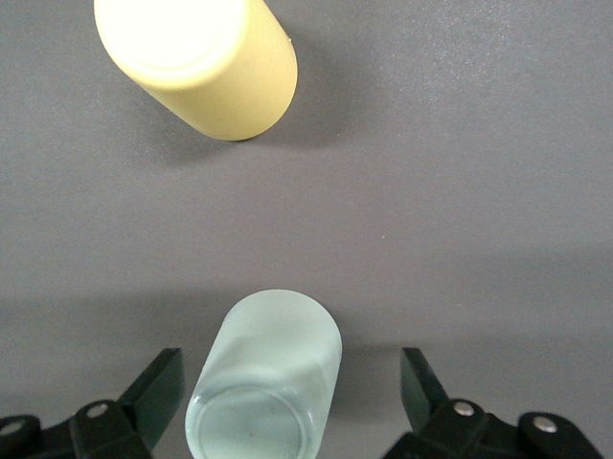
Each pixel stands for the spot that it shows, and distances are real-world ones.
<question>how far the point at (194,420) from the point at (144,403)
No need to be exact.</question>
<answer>30 millimetres</answer>
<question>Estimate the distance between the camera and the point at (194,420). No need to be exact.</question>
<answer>The point at (194,420) sits about 141 millimetres away.</answer>
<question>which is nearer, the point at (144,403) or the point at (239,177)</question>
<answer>Closer: the point at (144,403)</answer>
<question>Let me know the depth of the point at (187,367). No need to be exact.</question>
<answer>That's 236 millimetres.</answer>
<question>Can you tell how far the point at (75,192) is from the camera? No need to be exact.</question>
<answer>Approximately 224 millimetres.</answer>
